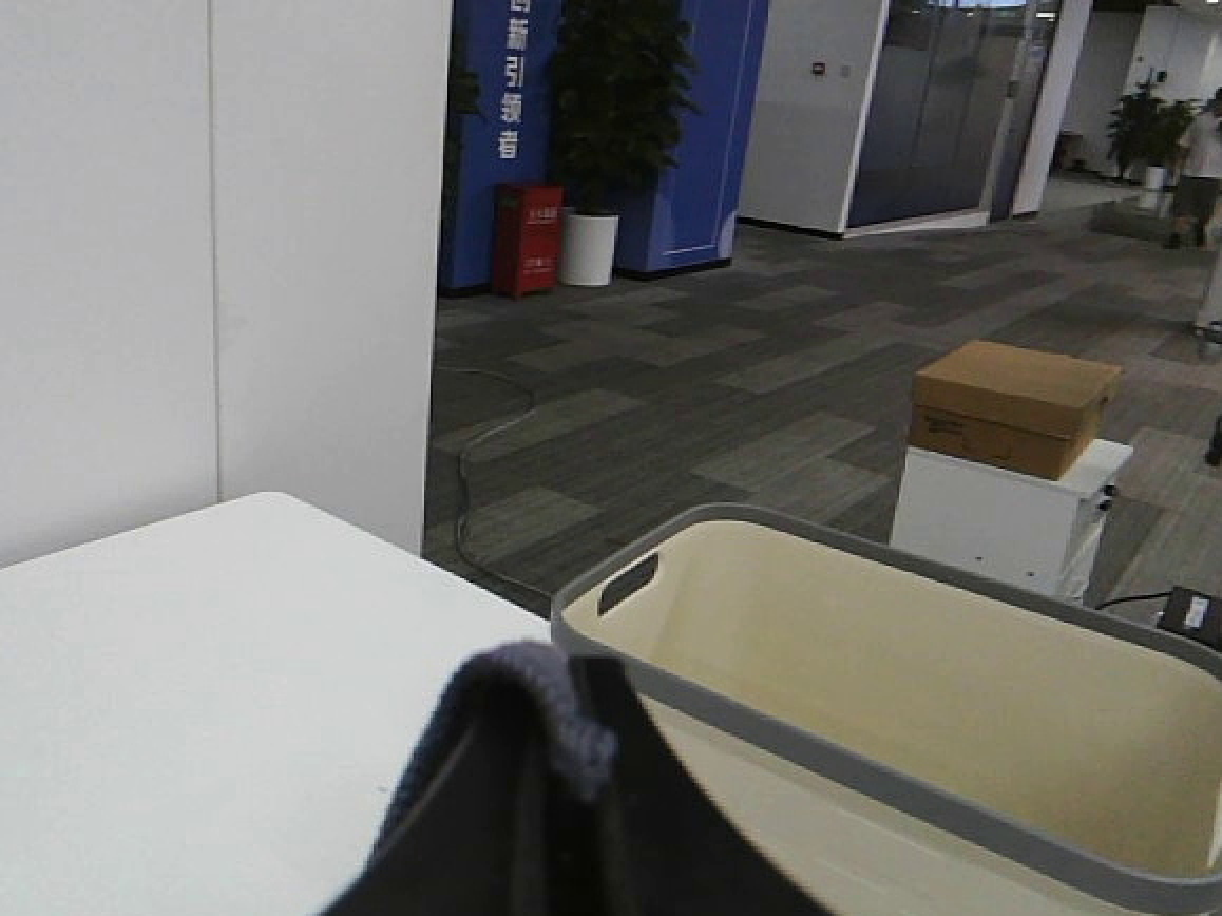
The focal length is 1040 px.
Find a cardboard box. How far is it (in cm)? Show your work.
Location: (1016, 402)
Opposite edges: (915, 384), (1098, 426)
Size in pixels = sqrt((1098 - 915)^2 + (426 - 384)^2) = 188 px
Actual size: about 35.1 cm
Depth = focal length * actual size / size in pixels = 1040 * 35.1 / 188 = 194.2 cm
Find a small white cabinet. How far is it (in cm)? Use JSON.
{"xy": [999, 518], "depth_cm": 203.2}
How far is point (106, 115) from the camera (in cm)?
102.1
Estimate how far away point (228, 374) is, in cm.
122.2
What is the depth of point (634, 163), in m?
5.733
